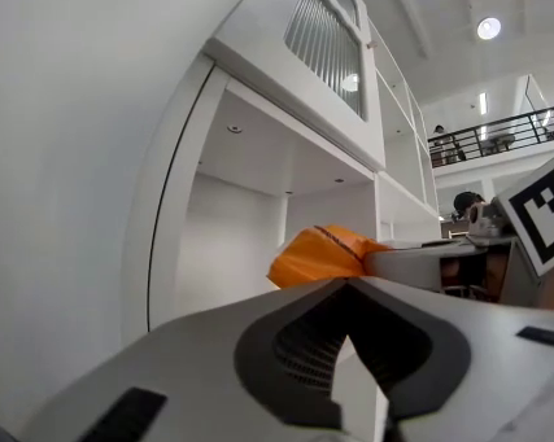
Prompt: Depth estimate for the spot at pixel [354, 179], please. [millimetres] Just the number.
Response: 300

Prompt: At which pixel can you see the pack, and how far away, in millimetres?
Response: [319, 255], 175 mm

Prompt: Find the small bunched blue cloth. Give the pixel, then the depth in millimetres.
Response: no small bunched blue cloth in view

